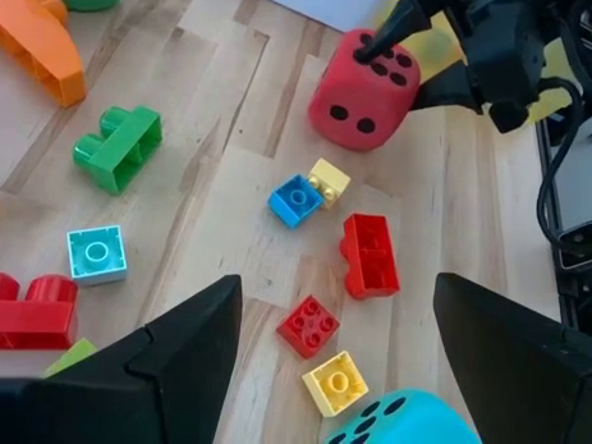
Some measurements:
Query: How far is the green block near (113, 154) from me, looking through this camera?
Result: 289 mm
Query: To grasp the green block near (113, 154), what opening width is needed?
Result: 42 mm
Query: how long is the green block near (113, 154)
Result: 66 mm
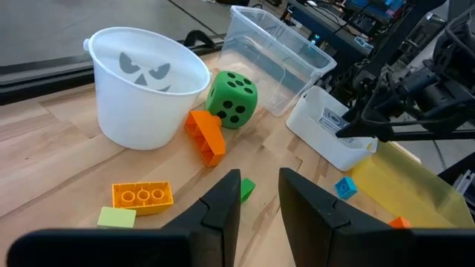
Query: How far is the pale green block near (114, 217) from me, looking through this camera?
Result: 235 mm
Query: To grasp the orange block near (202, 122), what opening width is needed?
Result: 47 mm
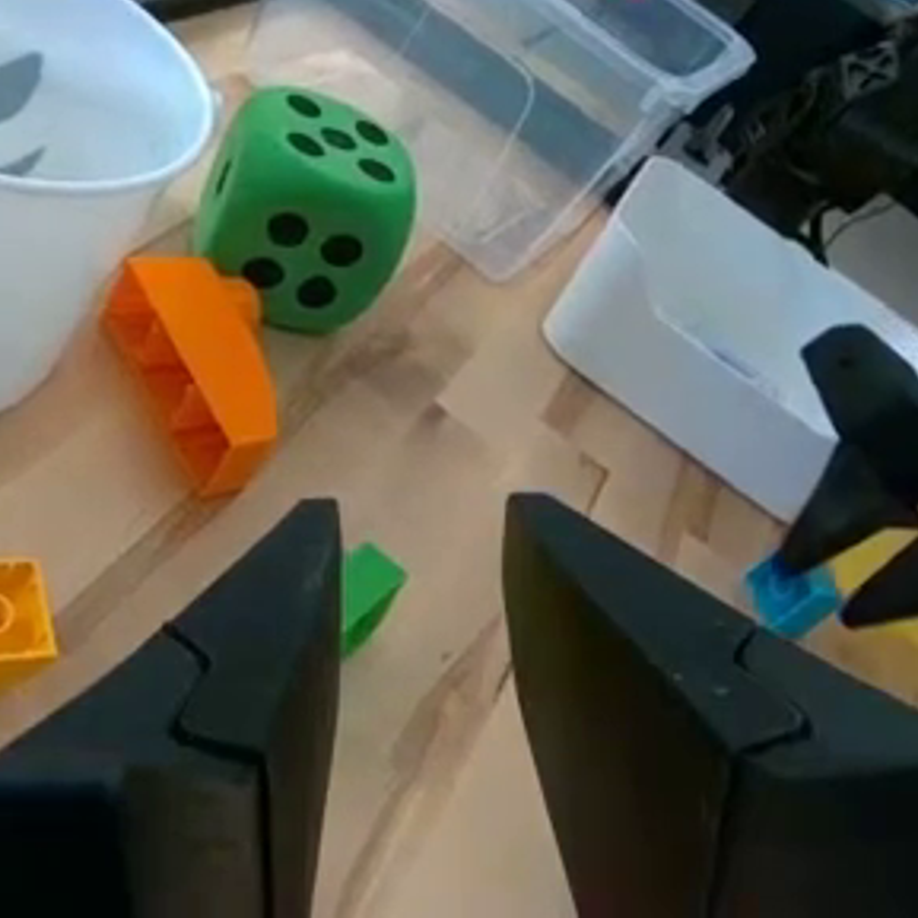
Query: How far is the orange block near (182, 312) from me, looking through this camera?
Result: 392 mm
